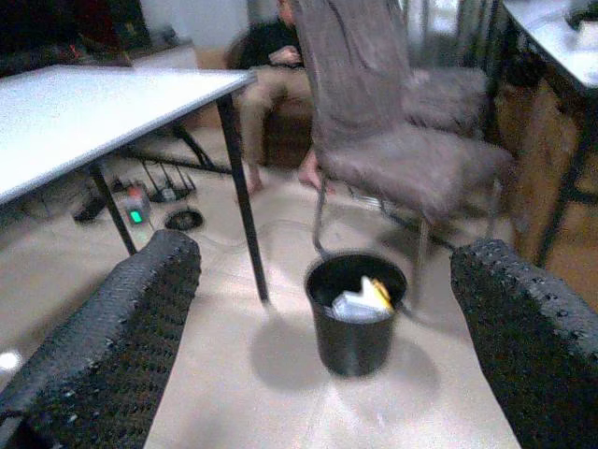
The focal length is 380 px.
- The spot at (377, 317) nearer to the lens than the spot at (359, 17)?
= Yes.
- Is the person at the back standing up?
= No, the person is sitting down.
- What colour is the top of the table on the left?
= The table top on the left is white.
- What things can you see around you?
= I can see a bin with some rubbish in it, a covered chair, tables, a seated person, and some cables and a router-like device on the floor.
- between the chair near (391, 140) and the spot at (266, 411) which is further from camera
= chair near (391, 140)
